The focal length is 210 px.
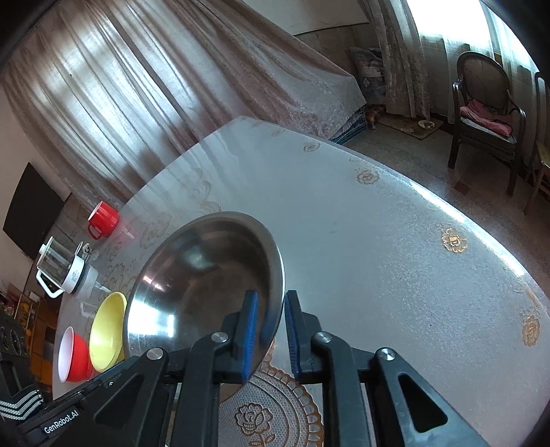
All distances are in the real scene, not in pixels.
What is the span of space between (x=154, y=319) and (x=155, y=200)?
374 mm

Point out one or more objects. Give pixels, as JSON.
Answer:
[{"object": "smaller red bowl", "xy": [74, 354]}]

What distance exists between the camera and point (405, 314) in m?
0.12

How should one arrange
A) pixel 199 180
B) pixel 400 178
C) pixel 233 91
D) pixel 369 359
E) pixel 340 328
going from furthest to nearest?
pixel 233 91 > pixel 199 180 > pixel 400 178 > pixel 340 328 > pixel 369 359

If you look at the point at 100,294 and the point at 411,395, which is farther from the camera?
the point at 100,294

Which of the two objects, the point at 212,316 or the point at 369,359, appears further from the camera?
the point at 212,316

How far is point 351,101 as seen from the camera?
1.38 meters

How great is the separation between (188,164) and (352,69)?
2.13 m

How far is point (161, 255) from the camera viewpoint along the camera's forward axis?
19.9 centimetres

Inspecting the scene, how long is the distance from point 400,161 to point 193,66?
1628 millimetres

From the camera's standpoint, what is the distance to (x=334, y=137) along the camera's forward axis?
1546 millimetres

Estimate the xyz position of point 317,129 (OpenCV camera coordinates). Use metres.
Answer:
(0.353, -0.836, 1.413)

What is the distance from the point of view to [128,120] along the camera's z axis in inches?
44.52

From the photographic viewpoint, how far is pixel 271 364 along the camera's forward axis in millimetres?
144

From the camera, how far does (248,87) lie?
1186 millimetres

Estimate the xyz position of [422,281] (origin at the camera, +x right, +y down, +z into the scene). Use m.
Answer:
(0.118, 0.032, 0.130)

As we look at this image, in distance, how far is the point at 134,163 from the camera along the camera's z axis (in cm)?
135.1

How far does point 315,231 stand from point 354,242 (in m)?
0.04
